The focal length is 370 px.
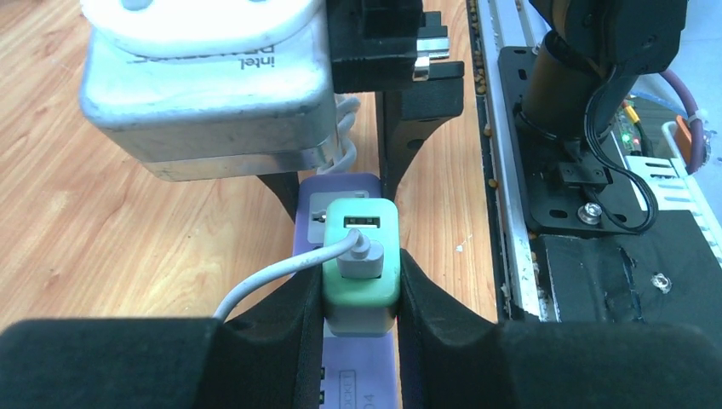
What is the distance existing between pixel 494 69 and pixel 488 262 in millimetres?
199

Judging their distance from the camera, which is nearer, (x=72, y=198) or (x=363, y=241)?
(x=363, y=241)

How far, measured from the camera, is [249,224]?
0.782 ft

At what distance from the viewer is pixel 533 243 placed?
0.755ft

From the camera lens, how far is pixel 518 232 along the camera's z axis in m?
0.231

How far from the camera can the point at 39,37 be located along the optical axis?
1.261 ft

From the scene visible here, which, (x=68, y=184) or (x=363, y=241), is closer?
(x=363, y=241)

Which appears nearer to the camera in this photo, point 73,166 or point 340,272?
point 340,272

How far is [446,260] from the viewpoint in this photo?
0.720 feet

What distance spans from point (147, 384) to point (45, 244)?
27.6cm

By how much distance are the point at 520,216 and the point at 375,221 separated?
5.74 inches

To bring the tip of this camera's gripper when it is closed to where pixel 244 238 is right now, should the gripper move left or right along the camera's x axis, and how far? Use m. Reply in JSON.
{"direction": "left", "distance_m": 0.077}

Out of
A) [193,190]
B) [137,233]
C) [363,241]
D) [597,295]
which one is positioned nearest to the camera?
[363,241]

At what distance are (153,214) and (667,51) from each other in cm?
31.6

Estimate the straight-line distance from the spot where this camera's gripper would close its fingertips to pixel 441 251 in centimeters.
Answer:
8.7

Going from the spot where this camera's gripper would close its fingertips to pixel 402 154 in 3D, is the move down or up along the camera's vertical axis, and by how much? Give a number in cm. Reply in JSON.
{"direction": "up", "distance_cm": 4.3}

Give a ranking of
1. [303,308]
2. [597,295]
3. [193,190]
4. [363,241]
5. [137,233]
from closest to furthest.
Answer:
[303,308] → [363,241] → [597,295] → [137,233] → [193,190]

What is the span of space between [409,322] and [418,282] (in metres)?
0.017

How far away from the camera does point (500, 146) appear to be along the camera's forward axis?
0.903 feet

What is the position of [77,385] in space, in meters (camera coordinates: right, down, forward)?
(-0.025, 0.015, 0.031)

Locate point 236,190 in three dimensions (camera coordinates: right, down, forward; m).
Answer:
(-0.091, -0.012, 0.256)

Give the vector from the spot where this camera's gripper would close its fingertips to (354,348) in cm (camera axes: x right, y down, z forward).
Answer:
(-0.5, 4.0, 0.4)

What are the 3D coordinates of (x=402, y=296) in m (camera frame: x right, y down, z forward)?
(0.010, 0.026, 0.108)

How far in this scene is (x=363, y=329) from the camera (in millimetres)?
130

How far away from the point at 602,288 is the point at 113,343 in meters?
0.237

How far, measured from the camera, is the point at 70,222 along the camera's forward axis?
0.242 metres

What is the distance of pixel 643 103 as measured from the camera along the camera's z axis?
0.301 m
